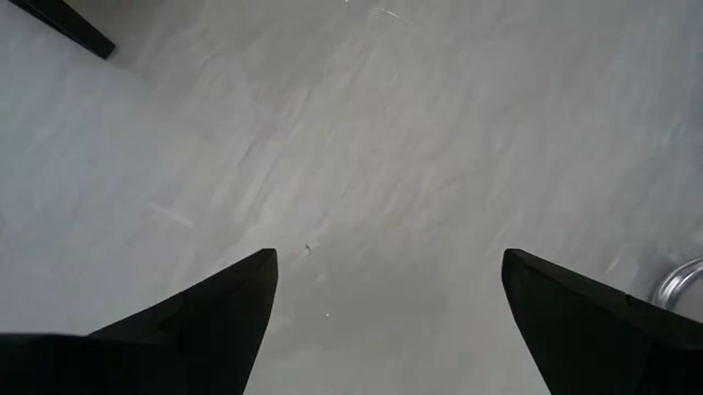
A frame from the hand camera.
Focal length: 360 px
So how far away from us is the surface at (90,307) in this picture, in inches? No need to be exact. Tell me briefly.
Answer:
About 7 inches.
Find the distance between the surface at (633,17) and the camera. Report lengths in inches. No need to be exact. Answer in a sentence.
Answer:
It's roughly 9 inches from the lens.
how far away is the surface at (642,243) from the camera in this shot
Report lengths in inches. No need to be exact. Answer in a sentence.
Answer:
The depth is 8 inches.
What distance is there between the surface at (528,96) and the surface at (633,17), in inches? No need to be exact. Tell me briefly.
Answer:
Approximately 4 inches.
